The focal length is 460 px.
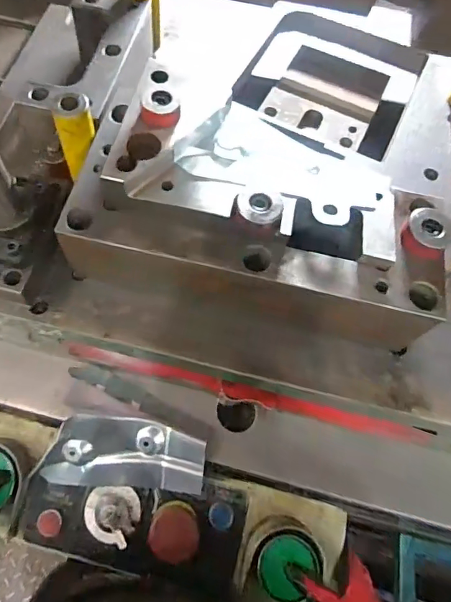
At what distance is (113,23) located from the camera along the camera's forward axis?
1.864ft

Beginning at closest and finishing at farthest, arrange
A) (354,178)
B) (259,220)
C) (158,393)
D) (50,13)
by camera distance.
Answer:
(259,220), (354,178), (158,393), (50,13)

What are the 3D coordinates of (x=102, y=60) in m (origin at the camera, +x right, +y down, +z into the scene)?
(-0.154, -0.301, 0.542)

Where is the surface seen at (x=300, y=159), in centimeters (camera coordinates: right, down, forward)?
(8.3, -15.5, 50.1)

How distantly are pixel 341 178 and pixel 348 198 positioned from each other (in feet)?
0.10

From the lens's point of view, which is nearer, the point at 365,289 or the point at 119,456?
the point at 365,289

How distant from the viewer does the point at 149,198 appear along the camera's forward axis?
0.43 m

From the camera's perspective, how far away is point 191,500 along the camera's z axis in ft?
1.94

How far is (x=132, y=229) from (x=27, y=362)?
0.30 m

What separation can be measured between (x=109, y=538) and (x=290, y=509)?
0.22 metres

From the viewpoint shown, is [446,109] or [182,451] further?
[446,109]

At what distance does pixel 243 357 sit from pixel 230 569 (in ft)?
0.82

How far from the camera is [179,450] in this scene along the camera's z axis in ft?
1.94

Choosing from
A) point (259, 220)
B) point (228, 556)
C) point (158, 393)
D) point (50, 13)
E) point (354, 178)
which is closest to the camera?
point (259, 220)

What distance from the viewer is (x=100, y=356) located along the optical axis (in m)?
0.58

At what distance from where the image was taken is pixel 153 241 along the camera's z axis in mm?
459

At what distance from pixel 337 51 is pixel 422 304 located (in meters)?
0.56

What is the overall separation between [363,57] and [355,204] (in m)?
0.47

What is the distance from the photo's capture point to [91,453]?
0.59 metres

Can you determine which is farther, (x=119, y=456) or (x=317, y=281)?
(x=119, y=456)

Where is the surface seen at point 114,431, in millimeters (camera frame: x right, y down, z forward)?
(-139, 160, 591)

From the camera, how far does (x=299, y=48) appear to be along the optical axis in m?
0.79

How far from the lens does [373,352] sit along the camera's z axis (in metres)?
0.54
